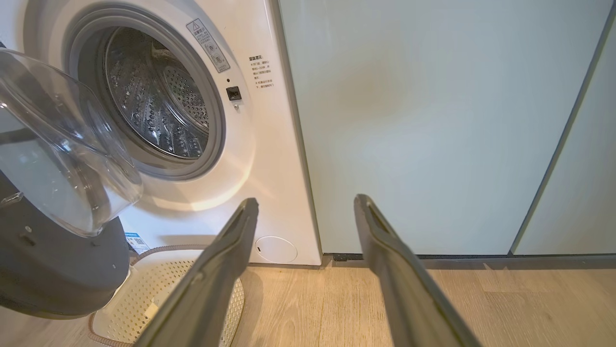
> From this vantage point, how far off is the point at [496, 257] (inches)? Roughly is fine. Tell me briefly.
Somewhere near 20 in.
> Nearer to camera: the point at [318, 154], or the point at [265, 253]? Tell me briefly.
Closer: the point at [318, 154]
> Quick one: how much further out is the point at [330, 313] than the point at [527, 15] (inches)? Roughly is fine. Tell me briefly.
10 in more distance.
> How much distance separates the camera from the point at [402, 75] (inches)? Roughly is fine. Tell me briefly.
The camera is 13 in from the point at [402, 75].
